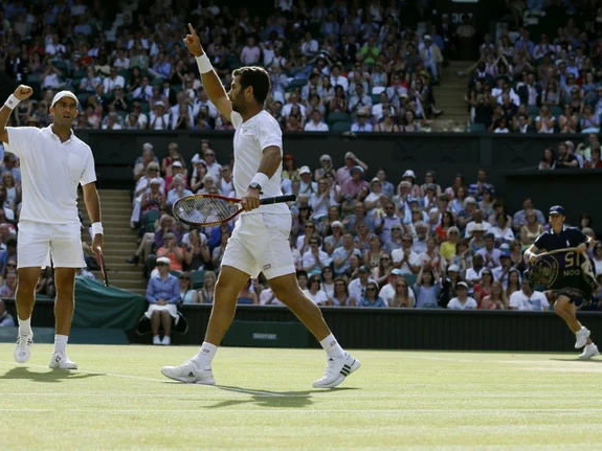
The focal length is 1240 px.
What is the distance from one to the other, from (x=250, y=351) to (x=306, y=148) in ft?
32.5

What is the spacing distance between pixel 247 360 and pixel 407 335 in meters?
7.97

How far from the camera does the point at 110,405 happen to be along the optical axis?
273 inches

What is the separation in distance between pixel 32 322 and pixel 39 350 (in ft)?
19.0

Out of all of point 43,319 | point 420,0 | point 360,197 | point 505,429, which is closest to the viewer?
point 505,429

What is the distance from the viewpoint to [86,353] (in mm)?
15068

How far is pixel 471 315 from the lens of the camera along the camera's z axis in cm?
2143

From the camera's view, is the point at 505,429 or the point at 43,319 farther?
the point at 43,319

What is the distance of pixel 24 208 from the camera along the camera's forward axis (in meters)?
10.7

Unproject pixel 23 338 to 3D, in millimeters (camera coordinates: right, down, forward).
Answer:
(-2439, 994, 10896)

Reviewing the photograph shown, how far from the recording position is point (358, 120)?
27.9 meters

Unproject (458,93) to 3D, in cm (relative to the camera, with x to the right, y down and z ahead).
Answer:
(420, -352, 3308)

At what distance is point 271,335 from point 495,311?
12.8 ft

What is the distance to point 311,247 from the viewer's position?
23187 millimetres

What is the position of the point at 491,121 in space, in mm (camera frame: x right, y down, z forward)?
(4495, -2445, 29209)

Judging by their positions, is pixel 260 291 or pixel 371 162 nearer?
pixel 260 291

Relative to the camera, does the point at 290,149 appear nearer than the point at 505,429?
No

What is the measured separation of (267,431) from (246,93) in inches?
145

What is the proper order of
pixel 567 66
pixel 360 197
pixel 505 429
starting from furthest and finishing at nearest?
1. pixel 567 66
2. pixel 360 197
3. pixel 505 429

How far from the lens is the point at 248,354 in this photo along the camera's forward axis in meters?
16.3

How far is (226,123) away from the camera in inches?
1113

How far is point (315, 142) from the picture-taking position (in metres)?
27.1

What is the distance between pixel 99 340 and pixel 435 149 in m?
10.4
